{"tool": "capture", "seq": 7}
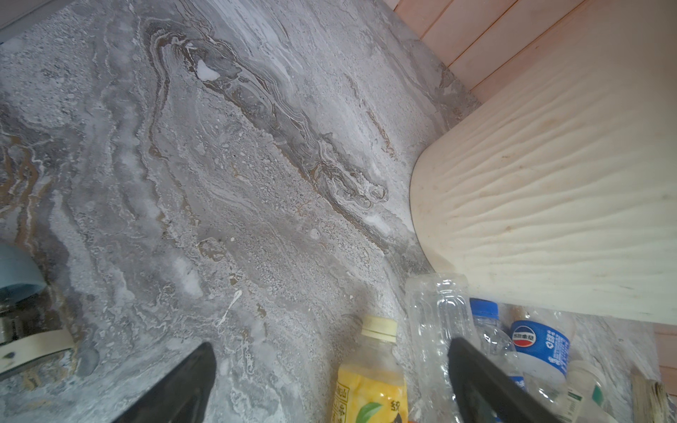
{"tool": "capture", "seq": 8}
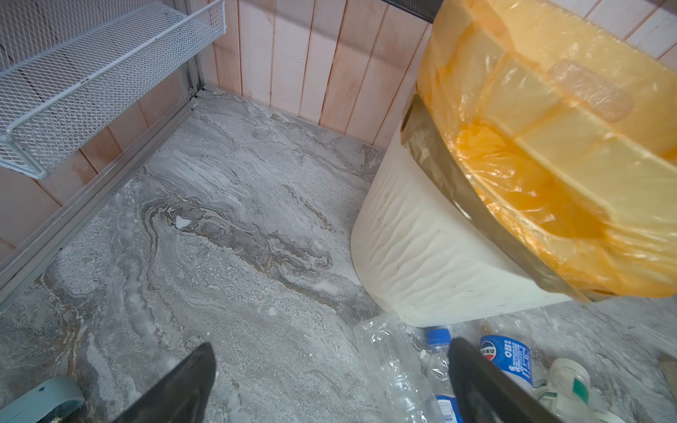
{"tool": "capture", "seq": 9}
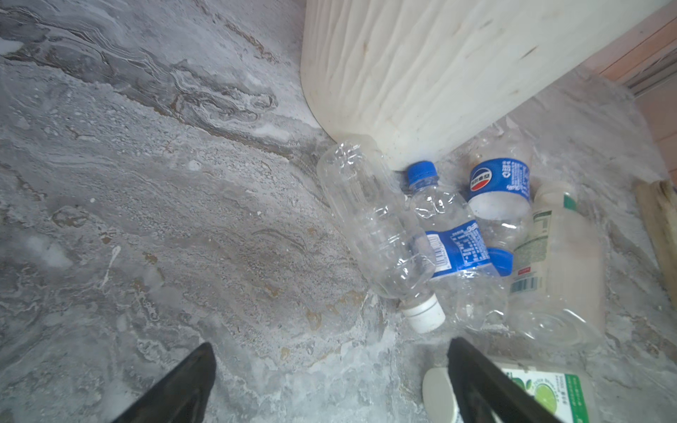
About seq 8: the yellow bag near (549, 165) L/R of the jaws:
right
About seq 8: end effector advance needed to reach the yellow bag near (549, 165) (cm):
5.8
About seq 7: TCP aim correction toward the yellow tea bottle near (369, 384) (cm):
3.0 to the right / 9.6 down
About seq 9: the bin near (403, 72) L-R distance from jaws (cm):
5.3 to the right
